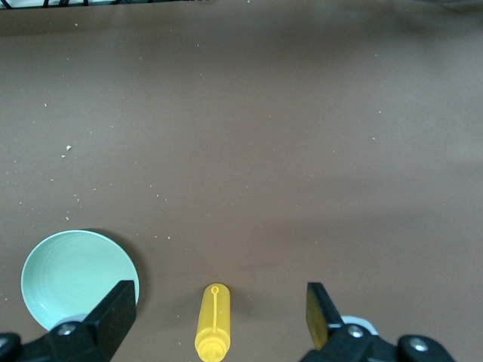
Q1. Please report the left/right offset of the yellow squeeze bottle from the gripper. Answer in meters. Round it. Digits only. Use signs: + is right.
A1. -0.03

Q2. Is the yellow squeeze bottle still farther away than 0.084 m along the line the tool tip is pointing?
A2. yes

